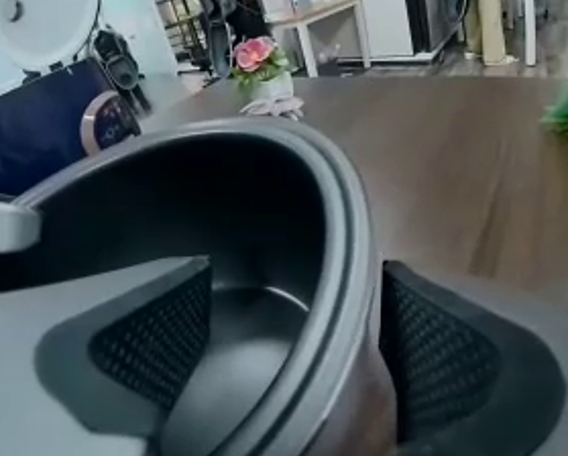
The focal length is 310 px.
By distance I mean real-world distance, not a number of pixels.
The point at (554, 245) lies at a distance from the point at (530, 80) of about thirteen inches.
The camera depth at the point at (385, 13) is eighty-five inches.
From the lens, the point at (530, 80) is about fourteen inches away.
For the point at (125, 151) versus the point at (509, 202), closer to the camera is the point at (125, 151).
Measured from the camera, the point at (554, 245) is eight inches away.
distance from the point at (151, 204) to the point at (509, 202) is roughly eleven inches
In camera coordinates, the point at (151, 204) has a depth of seven inches.
From where the picture was taken, the point at (212, 231) is about seven inches away.
